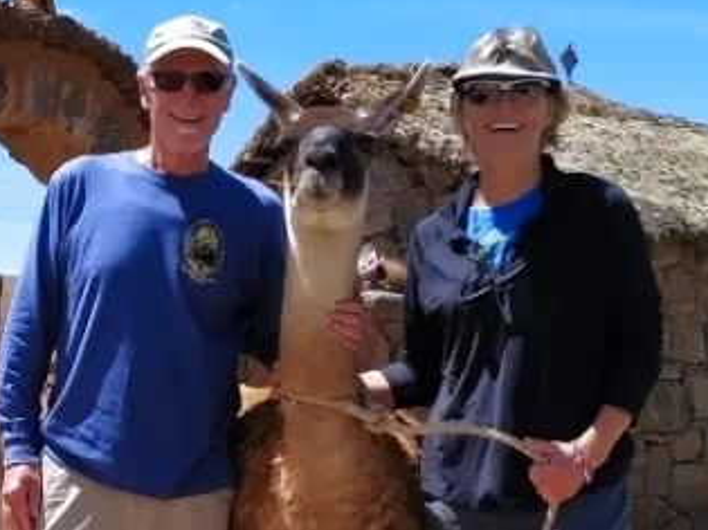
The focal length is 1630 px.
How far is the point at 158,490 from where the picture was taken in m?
3.69

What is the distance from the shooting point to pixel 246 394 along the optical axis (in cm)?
525

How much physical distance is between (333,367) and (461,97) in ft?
2.33

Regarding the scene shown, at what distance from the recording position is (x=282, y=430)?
4065 millimetres

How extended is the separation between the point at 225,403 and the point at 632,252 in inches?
38.4

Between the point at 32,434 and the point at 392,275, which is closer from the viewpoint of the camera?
the point at 32,434

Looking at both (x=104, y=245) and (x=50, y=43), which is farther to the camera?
(x=50, y=43)

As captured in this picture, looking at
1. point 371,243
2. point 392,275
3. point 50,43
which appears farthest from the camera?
point 371,243

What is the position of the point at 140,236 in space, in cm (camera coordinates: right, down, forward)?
(-49, -7, 376)

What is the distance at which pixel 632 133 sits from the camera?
11859 millimetres

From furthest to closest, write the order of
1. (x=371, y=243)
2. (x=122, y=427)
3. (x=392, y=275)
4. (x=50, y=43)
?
(x=371, y=243) > (x=50, y=43) > (x=392, y=275) > (x=122, y=427)

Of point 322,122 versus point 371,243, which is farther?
point 371,243

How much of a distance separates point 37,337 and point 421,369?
3.04ft

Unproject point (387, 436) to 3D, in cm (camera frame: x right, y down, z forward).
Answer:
(8, 44, 422)

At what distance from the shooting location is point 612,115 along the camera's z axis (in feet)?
40.0

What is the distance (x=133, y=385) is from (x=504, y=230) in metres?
0.89

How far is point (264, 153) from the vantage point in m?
9.82

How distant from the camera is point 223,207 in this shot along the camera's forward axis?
388cm

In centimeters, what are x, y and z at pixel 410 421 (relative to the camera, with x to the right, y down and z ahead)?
(14, 40, 421)

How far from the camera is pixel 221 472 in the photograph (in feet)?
12.6

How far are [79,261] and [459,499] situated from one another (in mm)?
1029

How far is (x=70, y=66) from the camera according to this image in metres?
7.83

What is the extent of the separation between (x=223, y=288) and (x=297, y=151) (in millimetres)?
363
